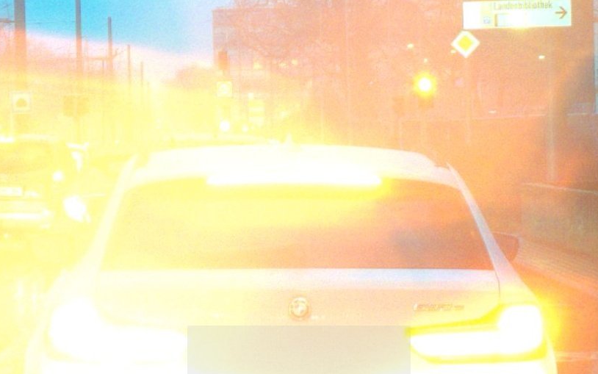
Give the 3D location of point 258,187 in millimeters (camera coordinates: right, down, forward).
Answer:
(-131, 2, 8138)

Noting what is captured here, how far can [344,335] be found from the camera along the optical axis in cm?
787

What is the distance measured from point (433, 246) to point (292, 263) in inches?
17.4

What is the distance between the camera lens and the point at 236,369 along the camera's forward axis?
7.79 metres

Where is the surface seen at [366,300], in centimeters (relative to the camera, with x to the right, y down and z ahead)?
(21, 35, 786)

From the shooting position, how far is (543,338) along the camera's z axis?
793cm

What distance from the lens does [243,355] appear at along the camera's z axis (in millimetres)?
7904

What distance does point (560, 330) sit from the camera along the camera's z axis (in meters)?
7.87

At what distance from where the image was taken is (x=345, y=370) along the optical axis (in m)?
7.88

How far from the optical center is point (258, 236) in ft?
26.0

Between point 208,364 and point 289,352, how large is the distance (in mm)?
259

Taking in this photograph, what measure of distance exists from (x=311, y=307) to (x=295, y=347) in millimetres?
134

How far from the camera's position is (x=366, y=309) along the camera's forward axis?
310 inches

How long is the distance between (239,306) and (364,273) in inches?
15.9

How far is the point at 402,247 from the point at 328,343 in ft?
1.24

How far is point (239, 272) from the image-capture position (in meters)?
7.90

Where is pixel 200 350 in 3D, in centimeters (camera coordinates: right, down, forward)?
(-31, 51, 787)

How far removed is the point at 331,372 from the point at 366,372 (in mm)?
116
